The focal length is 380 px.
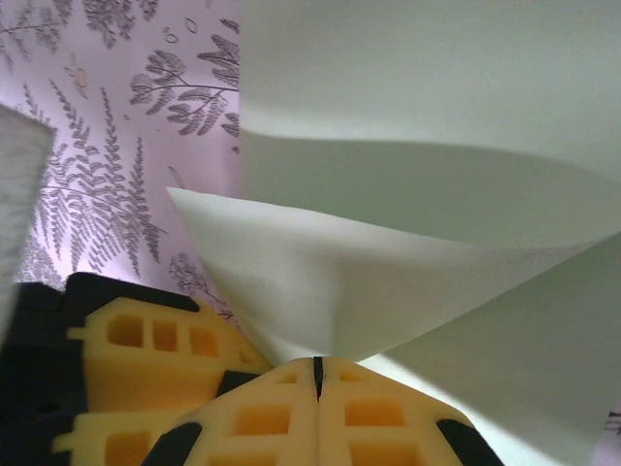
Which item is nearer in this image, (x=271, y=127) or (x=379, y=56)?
(x=379, y=56)

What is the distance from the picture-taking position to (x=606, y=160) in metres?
0.066

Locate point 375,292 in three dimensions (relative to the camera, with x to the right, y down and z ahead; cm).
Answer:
(1.5, 1.5, 9.3)

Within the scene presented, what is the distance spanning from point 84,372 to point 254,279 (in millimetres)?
48

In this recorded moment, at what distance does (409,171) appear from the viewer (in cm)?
8.6

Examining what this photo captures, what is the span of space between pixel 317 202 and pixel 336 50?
3.7cm

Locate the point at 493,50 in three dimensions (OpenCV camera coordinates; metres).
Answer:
(0.034, -0.034, 0.071)

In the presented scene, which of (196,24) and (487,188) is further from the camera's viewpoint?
(196,24)

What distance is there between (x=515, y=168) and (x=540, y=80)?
0.016 m

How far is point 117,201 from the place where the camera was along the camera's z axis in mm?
161

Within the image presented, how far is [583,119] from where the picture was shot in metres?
0.066

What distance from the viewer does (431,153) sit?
8.2 centimetres

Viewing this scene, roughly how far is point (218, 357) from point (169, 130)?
0.256 feet

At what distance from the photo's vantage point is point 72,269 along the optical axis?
20.7cm

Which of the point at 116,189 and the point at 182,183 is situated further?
the point at 116,189

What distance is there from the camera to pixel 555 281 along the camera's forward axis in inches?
2.93

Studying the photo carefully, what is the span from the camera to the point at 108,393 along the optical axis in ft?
0.323

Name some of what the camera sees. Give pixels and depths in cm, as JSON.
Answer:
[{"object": "paper", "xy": [388, 272], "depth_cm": 9.0}]
